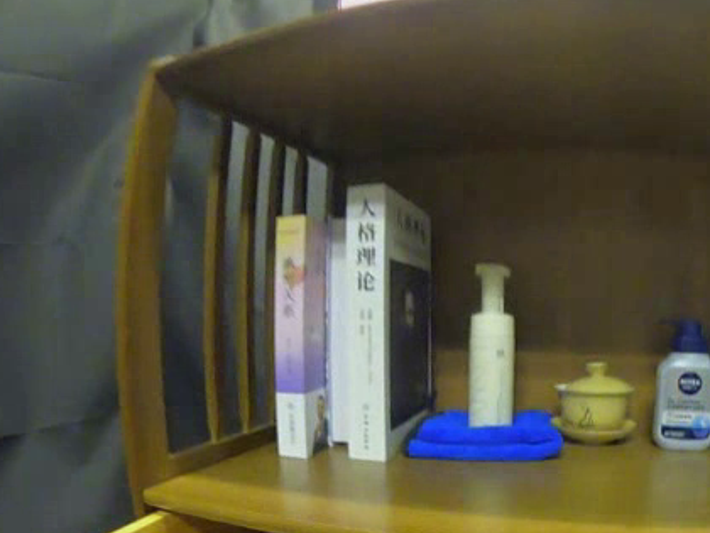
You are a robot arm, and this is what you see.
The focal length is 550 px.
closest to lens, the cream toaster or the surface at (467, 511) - not in view
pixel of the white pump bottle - (492, 349)
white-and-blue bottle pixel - (688, 388)
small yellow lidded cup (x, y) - (594, 401)
